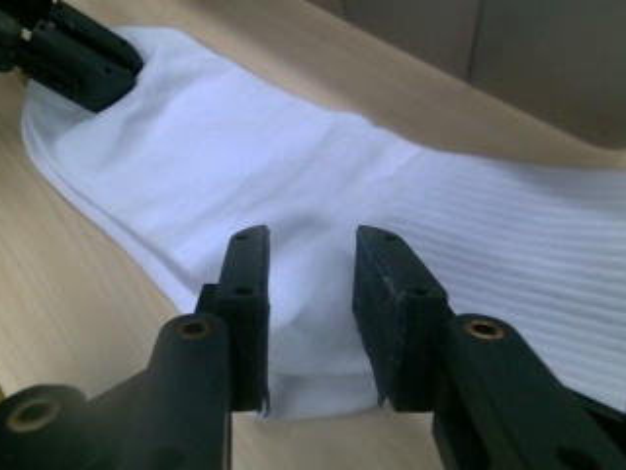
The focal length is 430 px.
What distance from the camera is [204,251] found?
14.6 cm

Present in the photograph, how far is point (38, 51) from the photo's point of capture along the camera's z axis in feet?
0.526

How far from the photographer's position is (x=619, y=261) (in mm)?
130

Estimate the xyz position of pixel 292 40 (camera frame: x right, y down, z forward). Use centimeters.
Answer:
(-0.9, -8.5, 18.6)

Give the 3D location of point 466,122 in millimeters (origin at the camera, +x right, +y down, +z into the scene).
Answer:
(54, -40, 155)

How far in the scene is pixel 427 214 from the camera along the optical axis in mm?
146

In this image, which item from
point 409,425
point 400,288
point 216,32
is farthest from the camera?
point 216,32

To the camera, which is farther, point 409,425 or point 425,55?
point 425,55

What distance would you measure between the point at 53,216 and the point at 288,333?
0.124 metres

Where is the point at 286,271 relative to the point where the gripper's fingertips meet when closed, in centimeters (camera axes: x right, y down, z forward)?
(-0.7, 0.5, 1.8)

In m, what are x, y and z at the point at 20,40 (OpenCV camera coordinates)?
(-0.113, -0.076, 0.154)

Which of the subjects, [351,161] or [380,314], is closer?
[380,314]

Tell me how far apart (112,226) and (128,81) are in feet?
0.213

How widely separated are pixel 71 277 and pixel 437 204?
14.1 centimetres

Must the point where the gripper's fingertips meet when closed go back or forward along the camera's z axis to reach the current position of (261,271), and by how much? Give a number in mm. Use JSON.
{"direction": "back", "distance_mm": 30}

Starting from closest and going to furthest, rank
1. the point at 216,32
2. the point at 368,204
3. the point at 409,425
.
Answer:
the point at 409,425
the point at 368,204
the point at 216,32

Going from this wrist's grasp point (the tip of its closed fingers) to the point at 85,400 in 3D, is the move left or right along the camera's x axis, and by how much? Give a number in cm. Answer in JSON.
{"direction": "left", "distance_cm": 3.1}

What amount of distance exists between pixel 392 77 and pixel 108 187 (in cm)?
12.3

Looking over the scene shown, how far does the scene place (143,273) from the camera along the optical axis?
0.157 meters

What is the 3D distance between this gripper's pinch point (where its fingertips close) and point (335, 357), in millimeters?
28

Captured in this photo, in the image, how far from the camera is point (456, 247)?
0.459ft

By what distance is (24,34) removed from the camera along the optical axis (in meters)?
0.183

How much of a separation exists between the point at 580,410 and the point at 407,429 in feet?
0.252

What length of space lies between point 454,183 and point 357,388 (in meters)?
0.075

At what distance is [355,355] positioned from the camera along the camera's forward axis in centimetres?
11.4

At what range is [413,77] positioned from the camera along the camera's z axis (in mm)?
167

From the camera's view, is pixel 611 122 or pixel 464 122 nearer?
pixel 611 122
